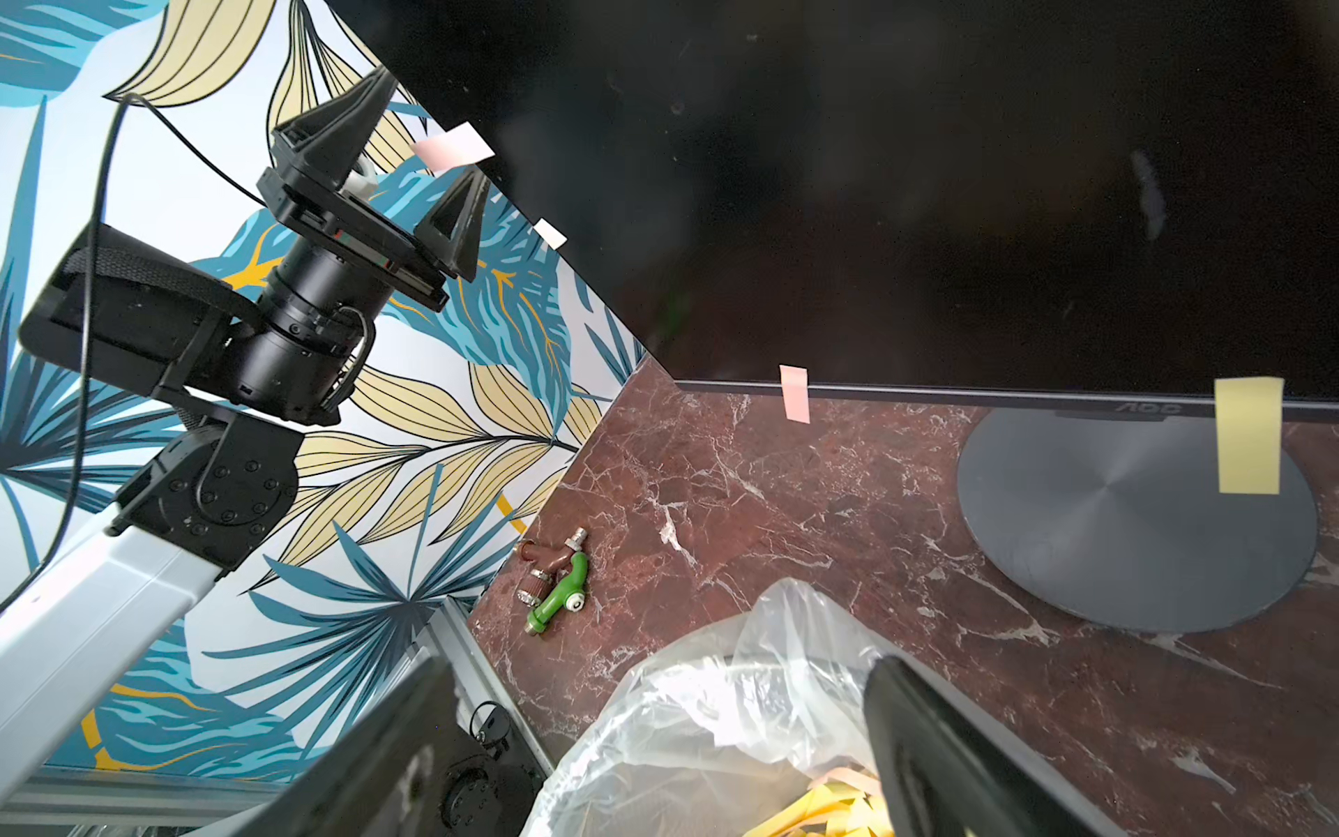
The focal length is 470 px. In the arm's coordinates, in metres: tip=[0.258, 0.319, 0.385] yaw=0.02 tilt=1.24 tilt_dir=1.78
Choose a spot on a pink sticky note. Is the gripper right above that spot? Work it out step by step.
Pink sticky note: pixel (792, 373)
Spot straight below the gripper: (830, 767)
Offset right in the picture ≈ 0.017 m (as if seen from straight overhead; perspective puts the point's pixel left of the landing spot)
Offset up in the picture ≈ 0.226 m
Picture right, in the arm's axes = (cos(yaw), sin(yaw)) = (cos(0.02), sin(0.02)) = (1.000, 0.020)
Picture up, in the arm's axes = (-sin(yaw), cos(yaw)) = (-0.020, 1.000)
Move = offset right × picture right + offset up × picture up = 0.017 × (1.000, 0.020) + 0.226 × (-0.020, 1.000) = (0.012, 0.226) m
Target = tip + move = (0.258, 0.319) + (0.012, 0.226) = (0.270, 0.545) m
Distance to move = √(0.012² + 0.226²) = 0.226 m
Lined up (within 0.02 m)? 0.226 ≥ 0.02, so no
